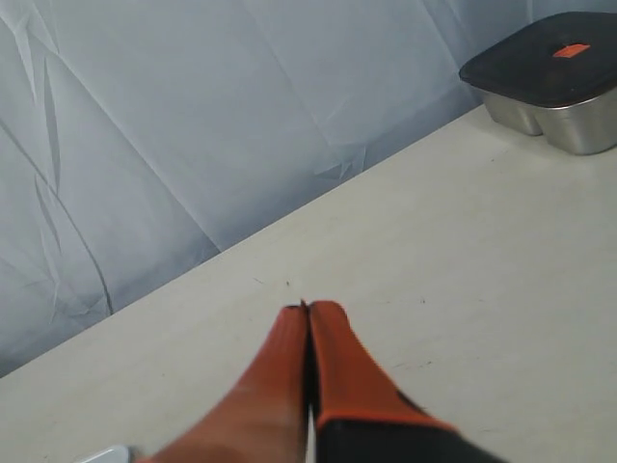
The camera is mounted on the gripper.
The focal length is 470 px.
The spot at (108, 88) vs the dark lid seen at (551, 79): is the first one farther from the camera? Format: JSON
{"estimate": true}
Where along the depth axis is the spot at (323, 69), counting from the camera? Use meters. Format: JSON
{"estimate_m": 0.654}
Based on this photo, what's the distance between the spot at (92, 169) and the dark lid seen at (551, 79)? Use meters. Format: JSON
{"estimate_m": 0.593}
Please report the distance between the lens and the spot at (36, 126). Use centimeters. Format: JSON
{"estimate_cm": 64.6}
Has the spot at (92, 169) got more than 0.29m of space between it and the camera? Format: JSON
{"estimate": true}
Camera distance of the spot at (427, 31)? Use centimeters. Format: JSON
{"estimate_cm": 64.7}
